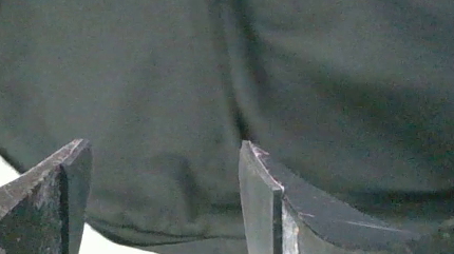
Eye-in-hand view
the bag at [338, 3] sideways distance from gripper (inches) = right 3.1
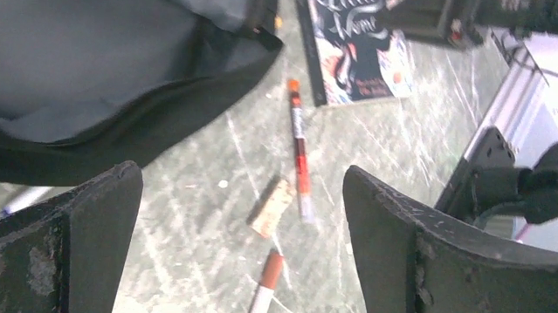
the red pen at [299, 149] sideways distance from gripper (inches) = right 1.9
